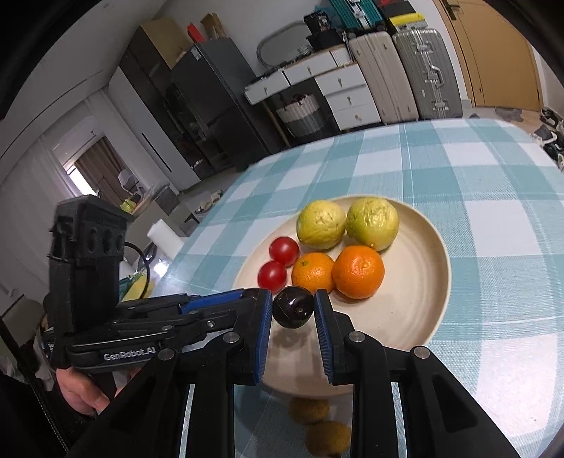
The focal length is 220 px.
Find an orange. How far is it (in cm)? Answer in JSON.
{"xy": [359, 266], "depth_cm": 14.8}
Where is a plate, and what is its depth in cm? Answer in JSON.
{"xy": [404, 314], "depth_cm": 13.8}
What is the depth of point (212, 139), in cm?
212.0
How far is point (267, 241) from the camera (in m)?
0.246
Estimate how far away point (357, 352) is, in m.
0.070
